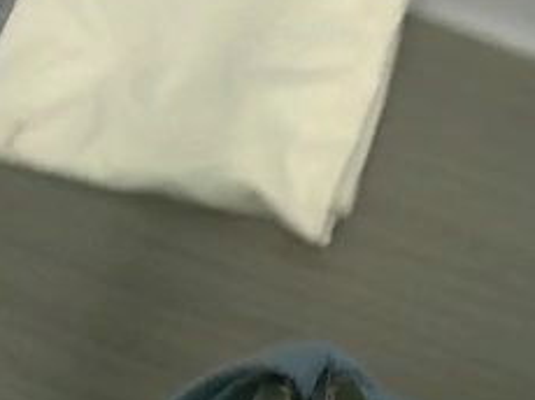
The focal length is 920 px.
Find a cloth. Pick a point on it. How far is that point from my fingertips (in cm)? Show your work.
Where the fingertips would meet: at (311, 382), depth ≈ 14.9 cm
Cloth: at (187, 56), depth ≈ 64.1 cm
Ahead = object depth - fingertip depth = 64.1 - 14.9 = 49.2 cm
Right of the fingertips ≈ -9.9 cm
Down from the fingertips ≈ -16.8 cm
Straight-line distance = √(ahead² + right² + down²) = √(49.2² + (-9.9)² + (-16.8)²) = 52.9 cm
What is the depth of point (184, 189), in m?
0.61
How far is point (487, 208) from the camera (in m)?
0.65
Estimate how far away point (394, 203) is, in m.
0.64
